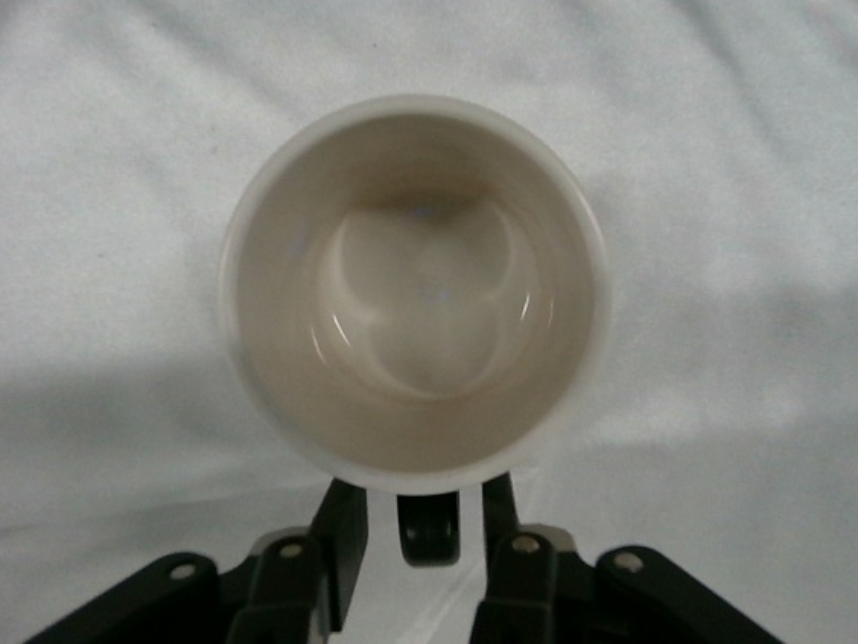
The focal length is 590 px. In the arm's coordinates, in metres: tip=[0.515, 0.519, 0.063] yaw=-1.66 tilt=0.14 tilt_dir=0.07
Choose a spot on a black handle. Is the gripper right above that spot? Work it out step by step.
Black handle: pixel (426, 521)
Where the gripper would land: (422, 495)
Gap right in the picture: about 0.002 m
Gap up in the picture: about -0.004 m
Picture right, in the arm's axes = (cos(yaw), sin(yaw)) = (cos(-1.66), sin(-1.66)) = (-0.089, -0.996)
Picture up, in the arm's axes = (-sin(yaw), cos(yaw)) = (0.996, -0.089)
Move = gap right * picture right + gap up * picture up = 0.002 * (-0.089, -0.996) + (-0.004) * (0.996, -0.089) = (-0.004, -0.002) m
New position = tip + move = (0.515, 0.519) + (-0.004, -0.002) = (0.511, 0.517) m
Length of the move = sqrt((-0.004)^2 + (-0.002)^2) = 0.004 m
Lined up (within 0.02 m)? 0.004 < 0.02, so yes
